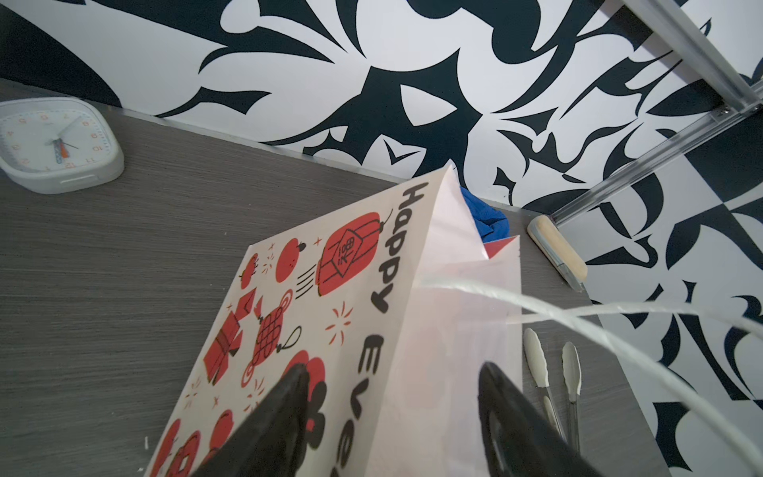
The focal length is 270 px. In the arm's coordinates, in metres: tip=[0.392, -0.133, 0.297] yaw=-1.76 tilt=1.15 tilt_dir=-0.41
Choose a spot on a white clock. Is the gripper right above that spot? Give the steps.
White clock: at (75, 153)
Spot straight below the gripper: (279, 420)
Error right in the image ~ -0.274 m
Error up in the image ~ 0.224 m
Image right, in the arm's axes = (cos(yaw), sin(yaw)) = (cos(-1.76), sin(-1.76)) = (-0.188, -0.982)
Image up, in the arm's axes = (-sin(yaw), cos(yaw)) = (0.982, -0.188)
Move = error right * image right + error up * image up = -0.274 * (-0.188, -0.982) + 0.224 * (0.982, -0.188) = (0.271, 0.227) m
New position = tip + move = (0.392, -0.133) + (0.271, 0.227) = (0.663, 0.094) m
Distance to move = sqrt(0.271**2 + 0.227**2) = 0.354 m
Lined up (within 0.02 m)? 0.354 >= 0.02, so no
